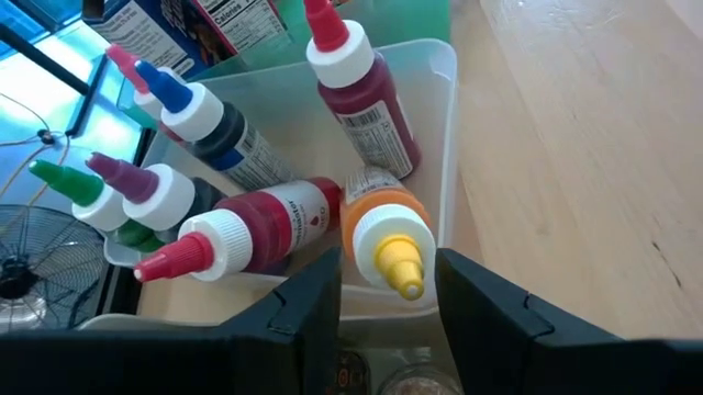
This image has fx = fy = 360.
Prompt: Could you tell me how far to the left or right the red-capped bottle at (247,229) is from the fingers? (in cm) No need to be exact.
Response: Left by 5 cm

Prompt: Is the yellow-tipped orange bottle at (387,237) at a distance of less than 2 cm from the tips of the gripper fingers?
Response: Yes

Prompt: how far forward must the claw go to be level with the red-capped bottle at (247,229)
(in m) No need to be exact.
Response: About 0.04 m

